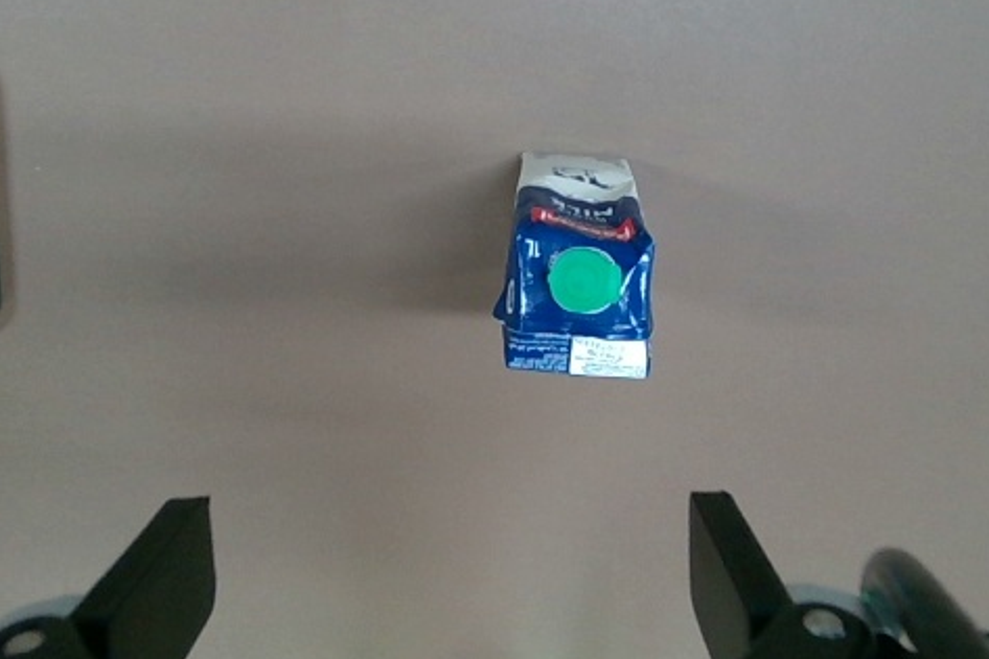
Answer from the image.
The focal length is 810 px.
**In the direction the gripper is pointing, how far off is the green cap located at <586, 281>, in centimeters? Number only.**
22.3

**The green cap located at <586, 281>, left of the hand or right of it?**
right

